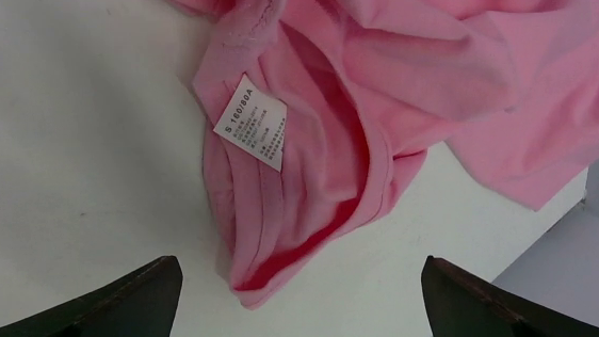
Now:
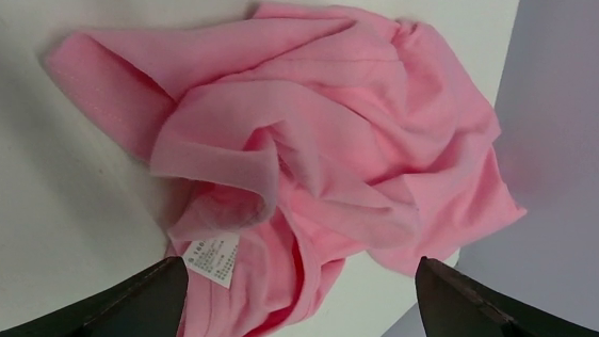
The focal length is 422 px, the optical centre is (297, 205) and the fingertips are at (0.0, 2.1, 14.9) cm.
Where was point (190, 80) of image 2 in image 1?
out of view
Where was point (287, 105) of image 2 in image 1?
out of view
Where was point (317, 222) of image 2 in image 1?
[382, 93]
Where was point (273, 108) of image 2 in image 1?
out of view
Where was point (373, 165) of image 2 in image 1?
[445, 1]
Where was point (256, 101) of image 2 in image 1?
out of view
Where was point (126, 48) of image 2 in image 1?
out of view
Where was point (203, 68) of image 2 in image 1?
out of view
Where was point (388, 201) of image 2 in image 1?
[465, 27]
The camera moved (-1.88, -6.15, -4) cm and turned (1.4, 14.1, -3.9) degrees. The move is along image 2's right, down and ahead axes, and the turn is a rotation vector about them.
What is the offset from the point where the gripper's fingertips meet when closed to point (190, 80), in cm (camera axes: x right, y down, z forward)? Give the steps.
Match in image 1: out of view, so can't triangulate
Depth ≈ 16.4 cm
Right of the camera = (x - centre x) · depth / focal length = (190 - 297) · 16.4 / 422 = -4.2 cm
Down from the camera = (y - centre y) · depth / focal length = (80 - 205) · 16.4 / 422 = -4.9 cm
From the fingertips = (right, down, depth) - fingertips = (-4.2, -4.9, 16.4) - (0.0, 2.1, 14.9) = (-4.2, -7.0, 1.5) cm
Between the fingers? no
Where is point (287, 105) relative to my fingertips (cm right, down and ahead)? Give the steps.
Match in image 1: out of view, so can't triangulate
Depth ≈ 16.9 cm
Right of the camera = (x - centre x) · depth / focal length = (287 - 297) · 16.9 / 422 = -0.4 cm
Down from the camera = (y - centre y) · depth / focal length = (105 - 205) · 16.9 / 422 = -4.0 cm
From the fingertips = (right, down, depth) - fingertips = (-0.4, -4.0, 16.9) - (0.0, 2.1, 14.9) = (-0.4, -6.1, 2.0) cm
Between the fingers? no
